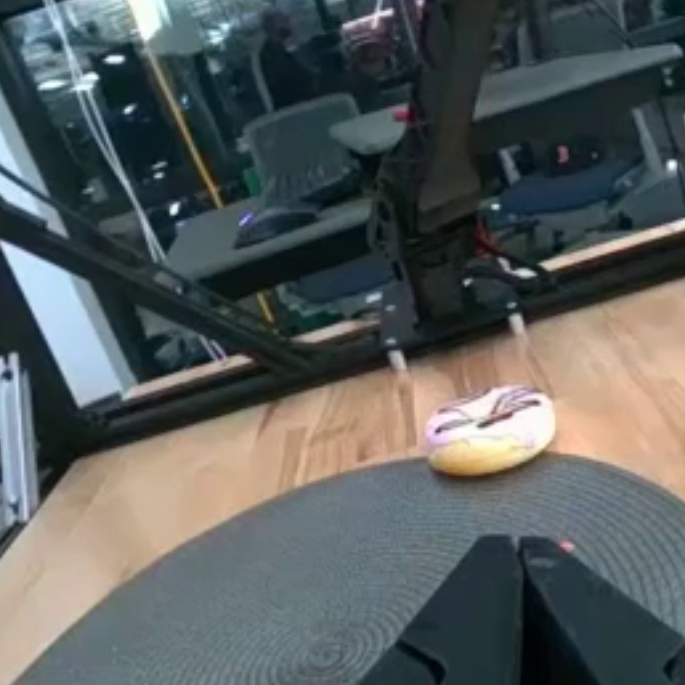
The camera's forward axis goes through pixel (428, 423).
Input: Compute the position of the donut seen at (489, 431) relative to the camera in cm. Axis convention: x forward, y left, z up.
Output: [49.5, -2.7, -0.5]
